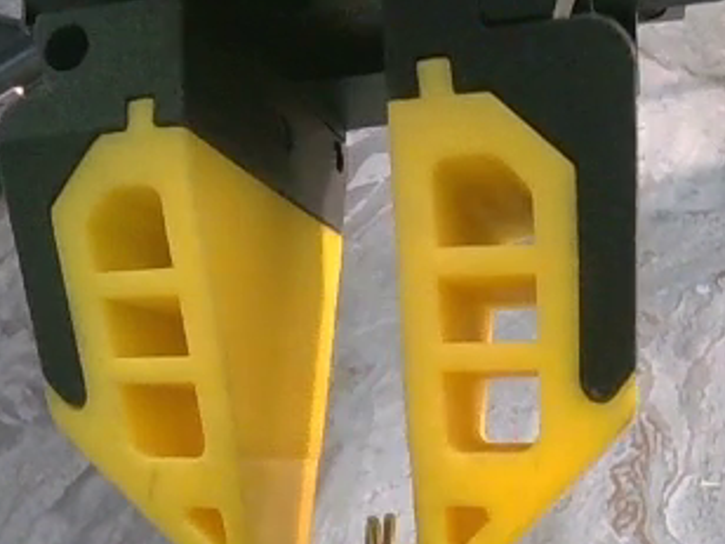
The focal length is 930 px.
Query: Depth check: which is nearer the camera, the spot at (349, 370) or the spot at (236, 396)?
Result: spot at (236, 396)
Query: Depth check: which is nearer the camera, the spot at (723, 304) or the spot at (309, 93)?
Result: spot at (309, 93)
Query: Find the depth of the spot at (135, 229). Use m. Digits only.
Result: 0.117
Query: How far back from the lens is the spot at (535, 267) in m? Digits only.
Result: 0.098
Query: Let me know the depth of the spot at (180, 107). Use m. Digits only.
Result: 0.107
Query: Can you estimate how far the spot at (180, 107) is from the spot at (349, 370) in m? Digits only.
Result: 0.264
